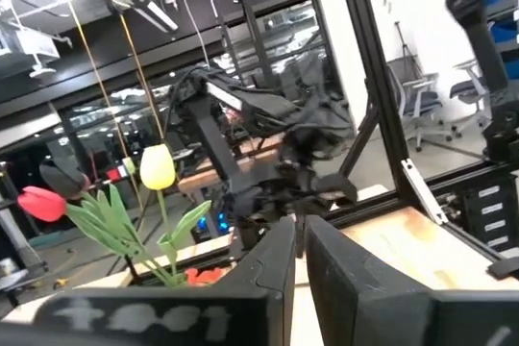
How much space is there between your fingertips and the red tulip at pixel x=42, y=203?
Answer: 0.362 m
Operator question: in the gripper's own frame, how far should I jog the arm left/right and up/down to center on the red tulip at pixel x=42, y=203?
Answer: 0.273 m to the left, then 0.093 m down
